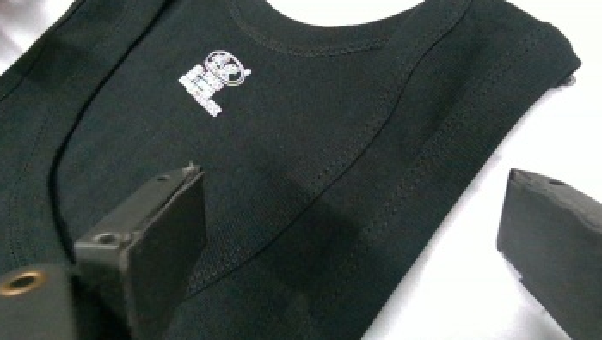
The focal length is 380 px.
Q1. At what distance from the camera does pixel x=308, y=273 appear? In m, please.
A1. ~0.107 m.

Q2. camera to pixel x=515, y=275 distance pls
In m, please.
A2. ~0.092 m.

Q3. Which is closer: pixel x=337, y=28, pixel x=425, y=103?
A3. Pixel x=425, y=103.

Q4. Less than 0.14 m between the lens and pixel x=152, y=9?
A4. No.

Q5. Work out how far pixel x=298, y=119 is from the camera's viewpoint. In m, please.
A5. ~0.128 m.

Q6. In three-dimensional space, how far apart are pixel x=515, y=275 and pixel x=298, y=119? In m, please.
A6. ~0.079 m.

